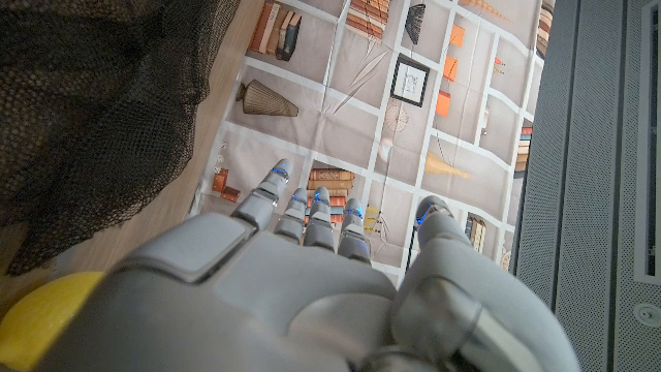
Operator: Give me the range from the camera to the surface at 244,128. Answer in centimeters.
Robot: 50.3 centimeters
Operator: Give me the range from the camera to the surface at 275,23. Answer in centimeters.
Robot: 53.6 centimeters
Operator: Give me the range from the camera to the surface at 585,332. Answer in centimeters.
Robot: 100.0 centimeters
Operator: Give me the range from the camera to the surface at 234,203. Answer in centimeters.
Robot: 49.1 centimeters
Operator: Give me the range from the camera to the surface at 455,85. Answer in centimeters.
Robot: 65.0 centimeters
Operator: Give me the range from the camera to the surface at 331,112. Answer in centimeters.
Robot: 55.5 centimeters
